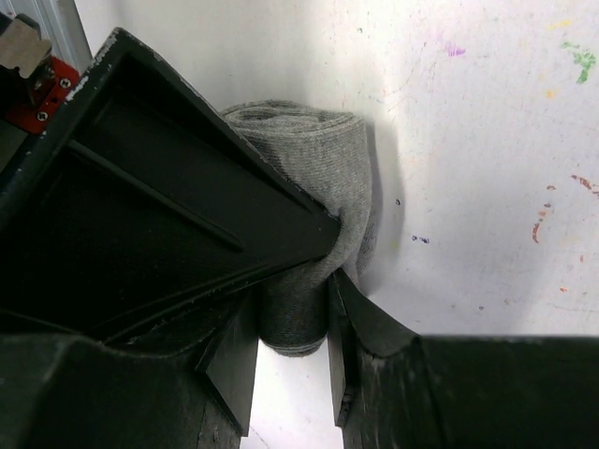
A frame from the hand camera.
1. What distance is there between pixel (286, 304) and pixel (295, 217)?
[A] 1.6 centimetres [B] 6.7 centimetres [C] 3.2 centimetres [D] 13.9 centimetres
[C] 3.2 centimetres
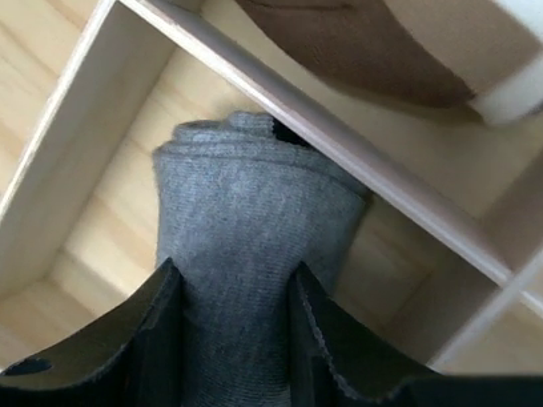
2. What distance is there between pixel (179, 31) and pixel (375, 85)?
[A] 4.6 centimetres [B] 2.4 centimetres
[A] 4.6 centimetres
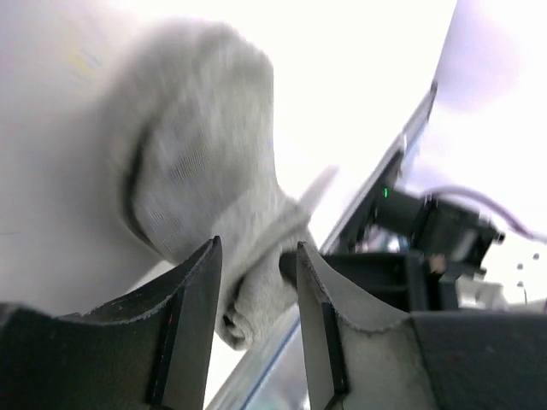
3. What distance is there between pixel (325, 245) and pixel (500, 62)?
[A] 43.8 centimetres [B] 21.2 centimetres
[A] 43.8 centimetres
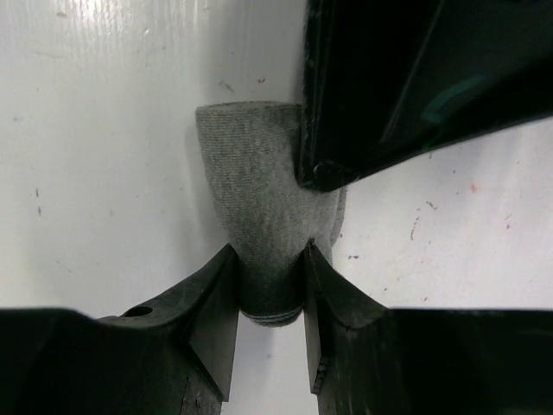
4. What distance is there between pixel (141, 118) and pixel (375, 341)?
[A] 13.2 centimetres [B] 25.0 centimetres [C] 3.6 centimetres [D] 6.9 centimetres
[A] 13.2 centimetres
